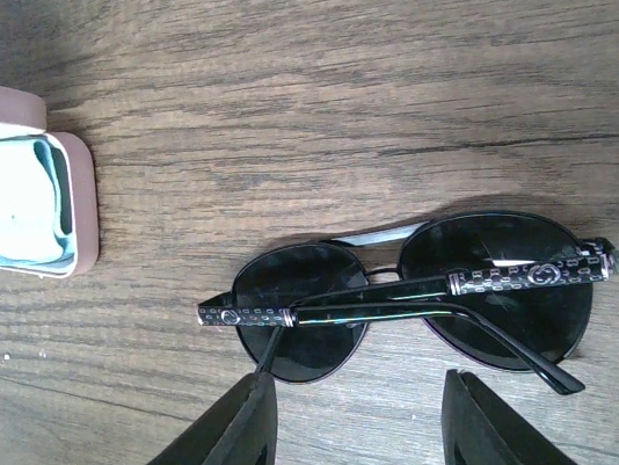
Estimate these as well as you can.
- the light blue cloth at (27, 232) side relative to gripper (left/right): left
- the pink case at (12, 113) left/right of gripper: left
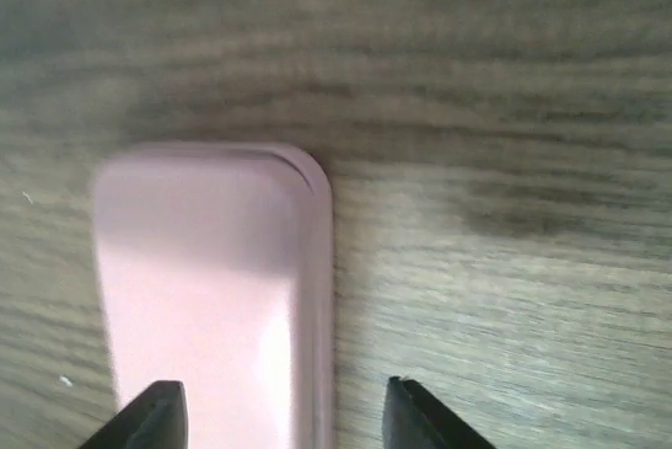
- the pink case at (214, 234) side relative to gripper (left/right): left
